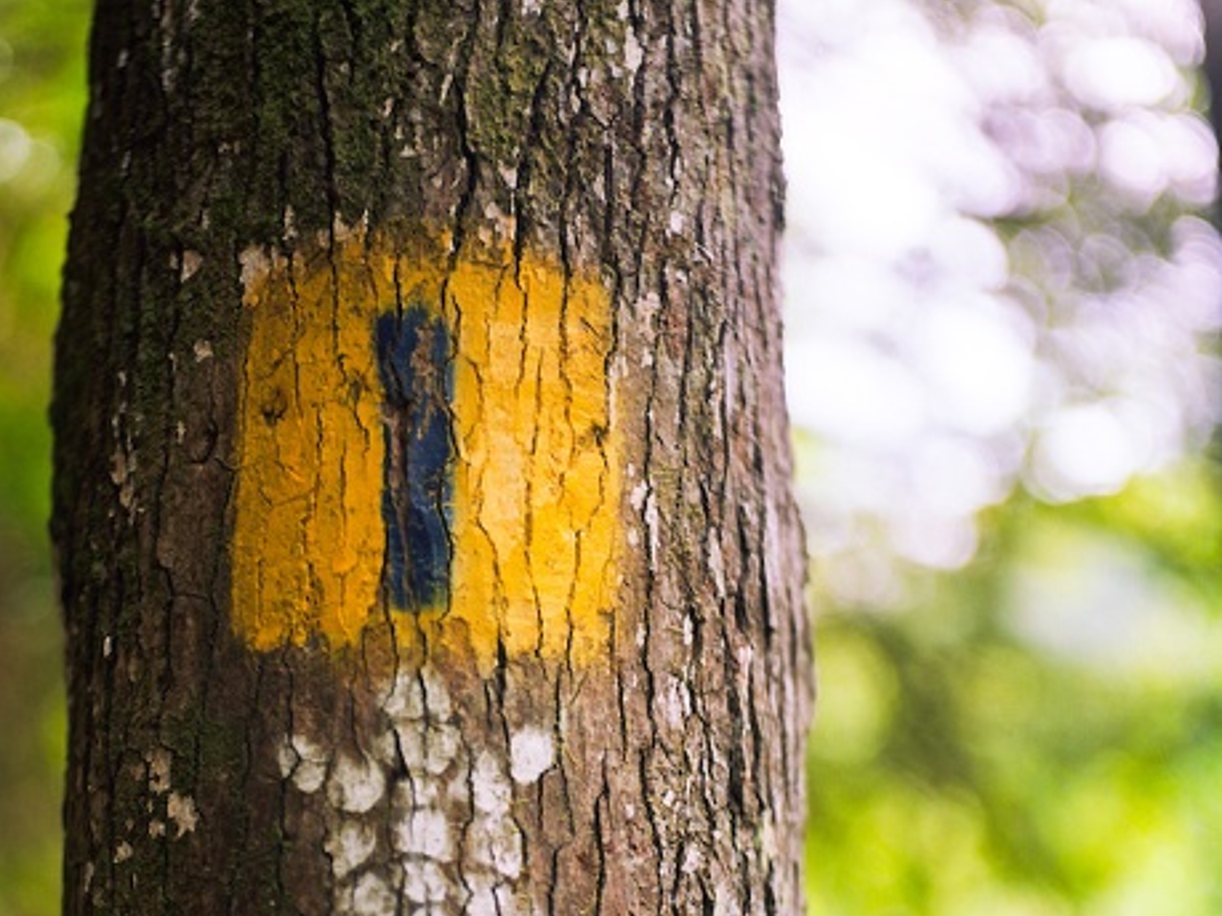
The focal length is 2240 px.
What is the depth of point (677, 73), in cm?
71.1
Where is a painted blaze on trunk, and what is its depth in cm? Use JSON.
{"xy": [416, 456], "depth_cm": 66.8}
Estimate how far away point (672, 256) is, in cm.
70.1
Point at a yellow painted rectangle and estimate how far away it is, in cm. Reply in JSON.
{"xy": [493, 464], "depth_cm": 67.0}
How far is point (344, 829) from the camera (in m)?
0.649
